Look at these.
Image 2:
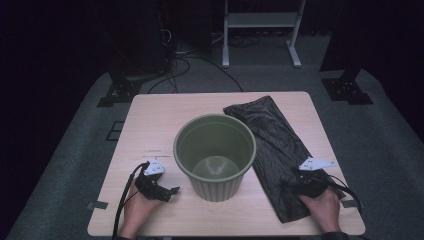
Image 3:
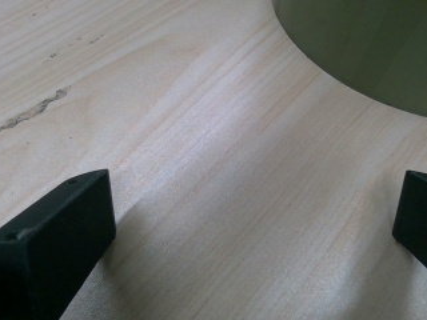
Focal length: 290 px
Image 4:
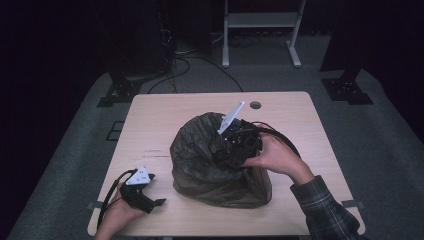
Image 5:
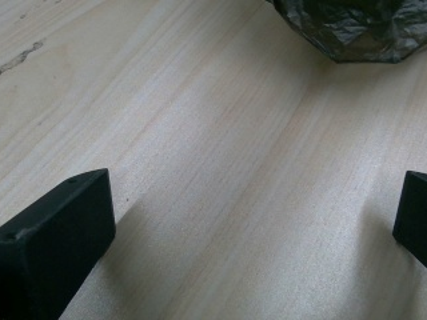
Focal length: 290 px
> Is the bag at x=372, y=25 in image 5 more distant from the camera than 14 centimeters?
nope
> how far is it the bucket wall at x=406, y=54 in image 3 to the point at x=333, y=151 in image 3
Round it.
4 centimeters
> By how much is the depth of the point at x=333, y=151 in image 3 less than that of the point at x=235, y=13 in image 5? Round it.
4 centimeters
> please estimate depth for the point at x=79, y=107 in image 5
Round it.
12 centimeters
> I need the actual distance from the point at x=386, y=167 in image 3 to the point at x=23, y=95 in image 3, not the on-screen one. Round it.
15 centimeters
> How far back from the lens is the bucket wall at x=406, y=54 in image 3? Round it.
10 centimeters
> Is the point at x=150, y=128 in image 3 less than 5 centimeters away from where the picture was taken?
nope
